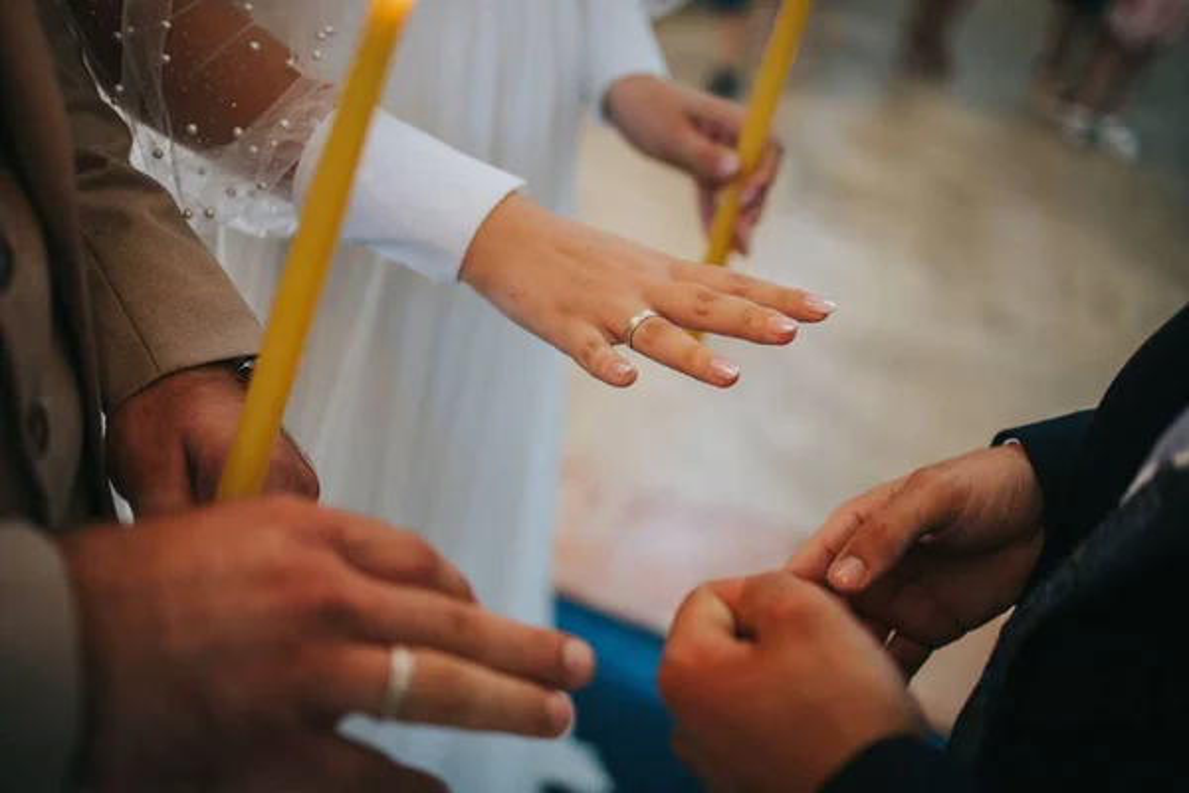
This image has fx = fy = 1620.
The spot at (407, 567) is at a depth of five hundred eighteen millimetres.
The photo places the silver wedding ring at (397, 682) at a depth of five hundred millimetres.
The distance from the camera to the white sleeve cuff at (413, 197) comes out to seven hundred forty-four millimetres.
